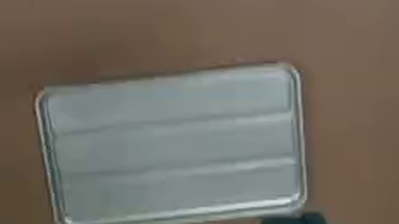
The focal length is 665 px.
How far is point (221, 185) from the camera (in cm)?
61.6
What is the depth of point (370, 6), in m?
0.58
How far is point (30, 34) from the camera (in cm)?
58.8
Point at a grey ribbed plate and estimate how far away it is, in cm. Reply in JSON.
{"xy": [171, 144], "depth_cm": 60.8}
